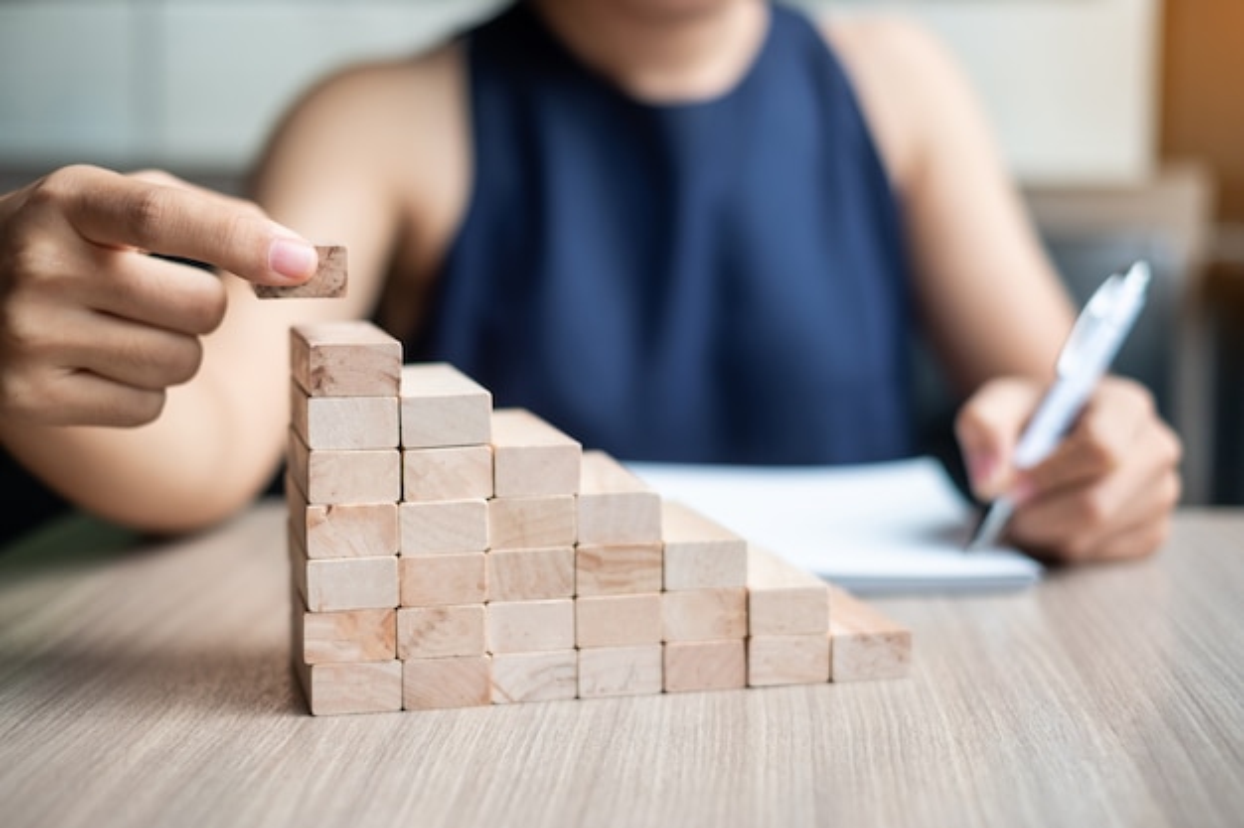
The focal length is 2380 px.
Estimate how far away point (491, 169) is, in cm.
115.0
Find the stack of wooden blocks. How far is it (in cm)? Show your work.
Position in the image: (519, 554)
Endpoints: (287, 477), (901, 674)
Span in pixels = √((901 − 287)² + (674 − 477)²) = 645 px
Actual span ≈ 18.5 cm
Distance from the camera = focal length × actual span / span in pixels = 2380 × 18.5 / 645 = 68.3 cm
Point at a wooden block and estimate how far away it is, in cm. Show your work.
Position in the image: (344, 360)
Endpoints: (291, 350), (400, 368)
Span in pixels = √((400 − 291)² + (368 − 350)²) = 110 px
Actual span ≈ 3.1 cm
Distance from the camera = focal length × actual span / span in pixels = 2380 × 3.1 / 110 = 67.1 cm
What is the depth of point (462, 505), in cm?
67.4
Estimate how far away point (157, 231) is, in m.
0.688
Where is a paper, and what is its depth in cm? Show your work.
Position in the image: (851, 521)
Endpoints: (628, 465), (1038, 564)
Span in pixels = √((1038 − 628)² + (564 − 465)²) = 422 px
Actual span ≈ 15.7 cm
Distance from the camera = focal length × actual span / span in pixels = 2380 × 15.7 / 422 = 88.5 cm
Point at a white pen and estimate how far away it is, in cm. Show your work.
Position in the image: (1072, 382)
Endpoints: (976, 549), (1141, 263)
Span in pixels = √((1141 − 976)² + (549 − 263)²) = 330 px
Actual span ≈ 12.0 cm
Distance from the camera = focal length × actual span / span in pixels = 2380 × 12.0 / 330 = 86.5 cm
